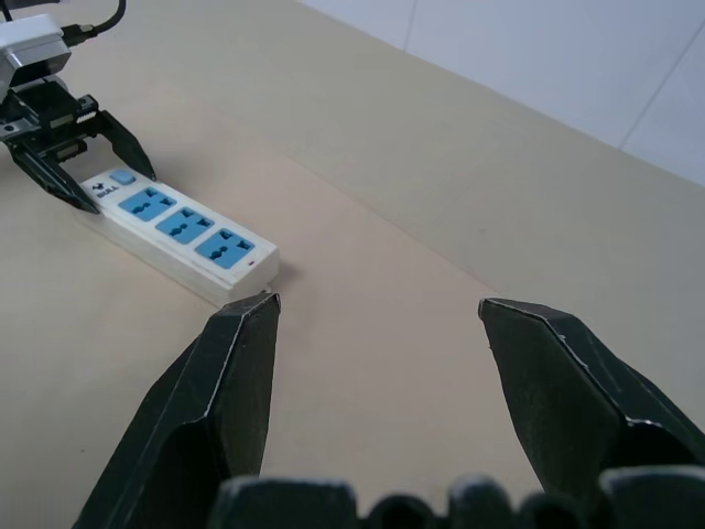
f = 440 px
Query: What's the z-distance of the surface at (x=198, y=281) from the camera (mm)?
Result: 324 mm
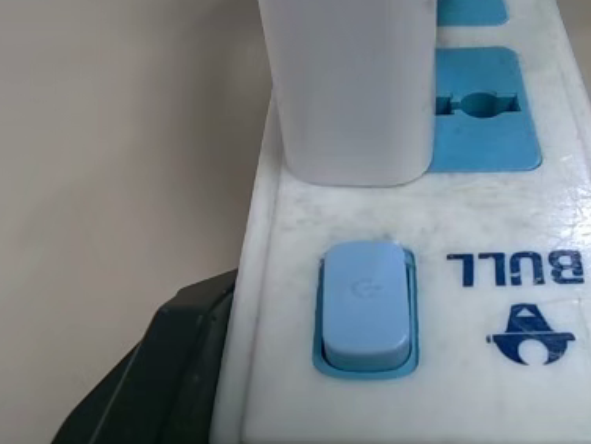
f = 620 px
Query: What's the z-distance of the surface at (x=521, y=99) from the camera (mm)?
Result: 99 mm
